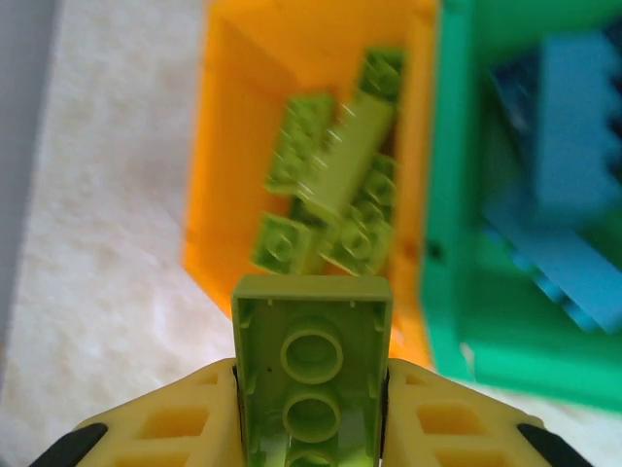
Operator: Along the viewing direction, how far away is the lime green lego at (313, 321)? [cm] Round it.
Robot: 8
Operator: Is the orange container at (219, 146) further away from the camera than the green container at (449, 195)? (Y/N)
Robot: Y.
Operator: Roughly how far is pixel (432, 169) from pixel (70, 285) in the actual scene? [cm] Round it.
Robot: 39
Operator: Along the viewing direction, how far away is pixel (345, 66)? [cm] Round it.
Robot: 23
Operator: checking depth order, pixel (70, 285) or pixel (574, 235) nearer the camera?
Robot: pixel (574, 235)
